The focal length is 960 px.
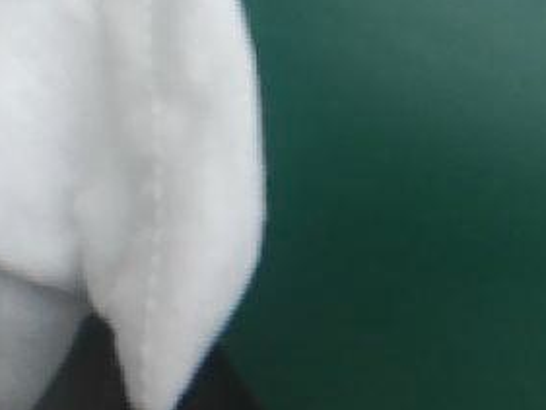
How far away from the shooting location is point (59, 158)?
0.391 ft

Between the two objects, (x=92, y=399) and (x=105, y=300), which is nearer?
(x=92, y=399)

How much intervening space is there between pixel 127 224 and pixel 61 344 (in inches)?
0.81

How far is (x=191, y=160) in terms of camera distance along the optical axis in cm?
10.9

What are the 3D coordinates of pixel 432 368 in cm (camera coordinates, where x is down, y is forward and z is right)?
(2.0, 12.3, 1.9)

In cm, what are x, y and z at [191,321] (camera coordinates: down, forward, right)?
(1.3, 10.5, -0.9)

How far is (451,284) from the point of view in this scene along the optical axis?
118mm

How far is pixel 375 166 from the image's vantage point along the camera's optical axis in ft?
0.362

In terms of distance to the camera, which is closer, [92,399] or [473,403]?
[92,399]

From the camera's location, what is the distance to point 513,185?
113 millimetres

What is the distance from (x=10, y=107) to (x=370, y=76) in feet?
0.148

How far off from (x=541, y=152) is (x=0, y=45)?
0.065 metres

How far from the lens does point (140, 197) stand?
11.3 cm

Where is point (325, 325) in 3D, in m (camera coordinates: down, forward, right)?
(0.014, 0.119, 0.006)

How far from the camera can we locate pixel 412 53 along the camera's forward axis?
10.5 cm

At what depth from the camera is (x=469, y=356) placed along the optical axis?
0.401 ft

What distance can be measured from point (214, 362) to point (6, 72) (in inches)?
1.76

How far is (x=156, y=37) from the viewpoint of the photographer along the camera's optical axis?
110 mm
